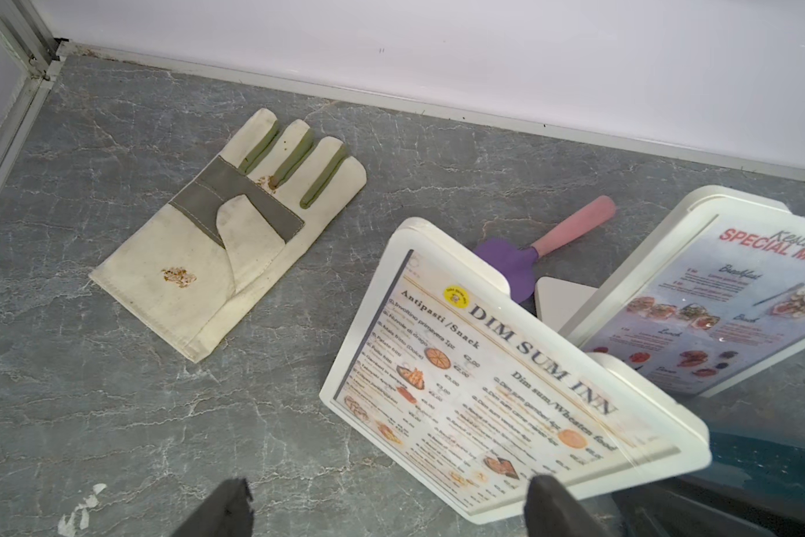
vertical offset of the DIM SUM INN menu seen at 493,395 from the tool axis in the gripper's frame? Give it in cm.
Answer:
6.0 cm down.
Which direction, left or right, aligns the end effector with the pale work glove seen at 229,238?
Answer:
Left.
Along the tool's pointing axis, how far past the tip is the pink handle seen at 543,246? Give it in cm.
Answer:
About 33.7 cm.
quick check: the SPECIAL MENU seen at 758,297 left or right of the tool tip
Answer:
Right.
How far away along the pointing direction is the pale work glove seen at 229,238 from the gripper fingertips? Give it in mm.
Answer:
About 297 mm.
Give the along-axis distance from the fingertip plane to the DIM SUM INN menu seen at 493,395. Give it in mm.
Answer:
About 100 mm.
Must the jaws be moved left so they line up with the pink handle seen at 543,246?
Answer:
Nope.
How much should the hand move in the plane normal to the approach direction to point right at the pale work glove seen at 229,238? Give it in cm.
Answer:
14.7 cm left, 5.1 cm down.
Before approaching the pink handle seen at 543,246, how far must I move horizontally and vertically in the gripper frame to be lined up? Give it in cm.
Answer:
18.0 cm right, 7.6 cm down.
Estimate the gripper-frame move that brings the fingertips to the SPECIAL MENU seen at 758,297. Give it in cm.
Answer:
26.0 cm right, 4.4 cm down, 17.2 cm forward.
